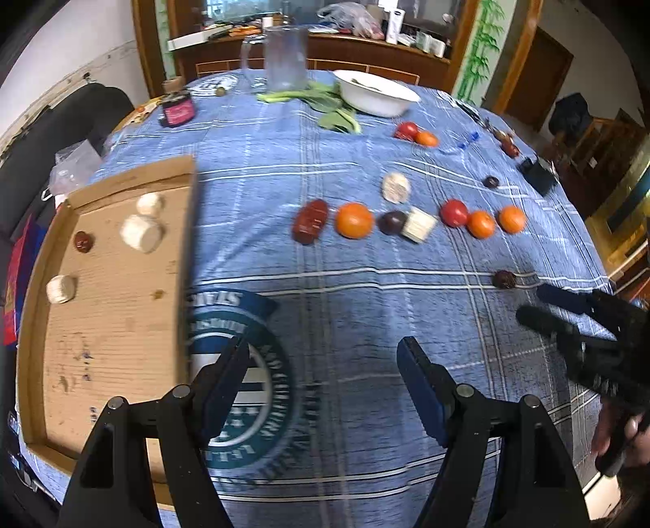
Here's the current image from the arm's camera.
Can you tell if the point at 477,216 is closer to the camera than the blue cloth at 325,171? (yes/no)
yes
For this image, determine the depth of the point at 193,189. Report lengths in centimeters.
approx. 20.9 centimetres
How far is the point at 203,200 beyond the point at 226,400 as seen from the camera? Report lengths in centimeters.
approx. 15.6 centimetres
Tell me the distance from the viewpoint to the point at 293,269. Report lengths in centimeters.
approx. 20.0 centimetres
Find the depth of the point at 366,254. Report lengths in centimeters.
approx. 21.3 centimetres
